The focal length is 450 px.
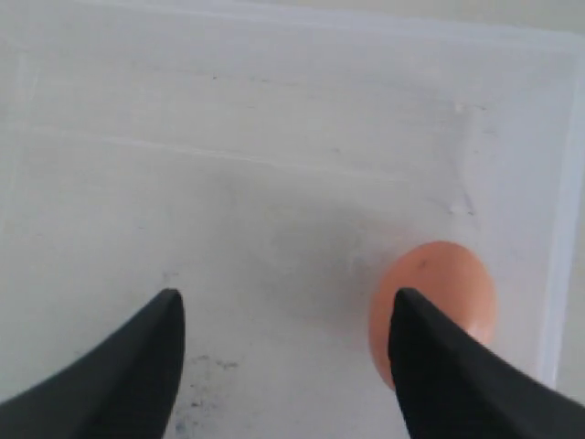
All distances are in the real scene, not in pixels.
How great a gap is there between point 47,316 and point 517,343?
208mm

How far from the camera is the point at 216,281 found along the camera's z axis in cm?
20.5

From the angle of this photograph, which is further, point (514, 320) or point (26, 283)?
point (26, 283)

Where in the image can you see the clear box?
(273, 183)

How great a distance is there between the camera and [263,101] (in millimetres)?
212

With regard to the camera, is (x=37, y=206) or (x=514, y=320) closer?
(x=514, y=320)

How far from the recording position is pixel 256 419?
0.196m

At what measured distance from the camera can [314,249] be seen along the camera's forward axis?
0.202 metres

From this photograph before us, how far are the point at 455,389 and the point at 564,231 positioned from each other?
0.140 m

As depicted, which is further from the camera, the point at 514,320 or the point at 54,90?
the point at 54,90

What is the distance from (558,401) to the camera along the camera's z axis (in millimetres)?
72

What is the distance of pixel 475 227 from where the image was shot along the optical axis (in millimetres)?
195

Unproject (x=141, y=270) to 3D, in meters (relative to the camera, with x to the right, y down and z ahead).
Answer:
(-0.069, 0.032, 0.209)

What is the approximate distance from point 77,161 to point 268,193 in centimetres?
9.5

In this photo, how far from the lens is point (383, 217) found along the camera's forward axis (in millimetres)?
200

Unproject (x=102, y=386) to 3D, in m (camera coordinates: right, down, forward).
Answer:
(-0.030, 0.030, 0.073)

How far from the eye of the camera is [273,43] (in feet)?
0.696

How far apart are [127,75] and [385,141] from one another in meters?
0.129
